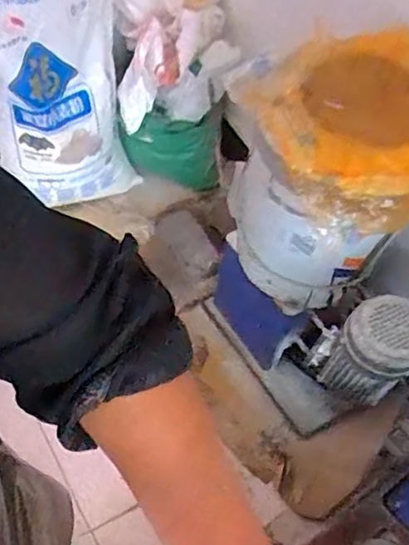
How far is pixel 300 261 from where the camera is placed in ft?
3.746

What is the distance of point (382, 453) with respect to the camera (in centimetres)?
139.6

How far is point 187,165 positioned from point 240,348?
589mm

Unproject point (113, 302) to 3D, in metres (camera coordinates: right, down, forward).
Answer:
(-0.057, 0.020, 0.361)

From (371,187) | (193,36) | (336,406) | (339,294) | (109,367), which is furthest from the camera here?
(193,36)

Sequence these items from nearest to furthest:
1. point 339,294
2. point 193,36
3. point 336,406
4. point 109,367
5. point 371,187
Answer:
1. point 109,367
2. point 371,187
3. point 339,294
4. point 336,406
5. point 193,36

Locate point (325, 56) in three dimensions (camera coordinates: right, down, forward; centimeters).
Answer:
(19.8, -34.3, 105.6)

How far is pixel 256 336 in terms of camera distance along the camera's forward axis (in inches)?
59.56

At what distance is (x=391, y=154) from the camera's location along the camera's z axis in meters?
0.985

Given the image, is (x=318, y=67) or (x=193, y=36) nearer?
(x=318, y=67)

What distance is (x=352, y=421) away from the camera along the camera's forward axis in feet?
4.832

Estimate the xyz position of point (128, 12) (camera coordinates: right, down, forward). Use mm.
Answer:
(-196, -632, 1600)

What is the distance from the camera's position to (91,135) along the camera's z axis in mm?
1597

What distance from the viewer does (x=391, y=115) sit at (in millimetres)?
1023

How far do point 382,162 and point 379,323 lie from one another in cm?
34.8

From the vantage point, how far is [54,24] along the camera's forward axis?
1.358 meters

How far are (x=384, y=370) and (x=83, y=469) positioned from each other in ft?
2.284

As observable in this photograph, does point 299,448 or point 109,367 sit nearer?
point 109,367

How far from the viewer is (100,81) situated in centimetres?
157.5

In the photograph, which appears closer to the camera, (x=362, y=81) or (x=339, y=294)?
(x=362, y=81)

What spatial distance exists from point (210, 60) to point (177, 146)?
24.3cm

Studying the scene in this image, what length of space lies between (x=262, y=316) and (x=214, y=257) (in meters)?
0.257

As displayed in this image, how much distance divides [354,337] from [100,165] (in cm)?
89.5
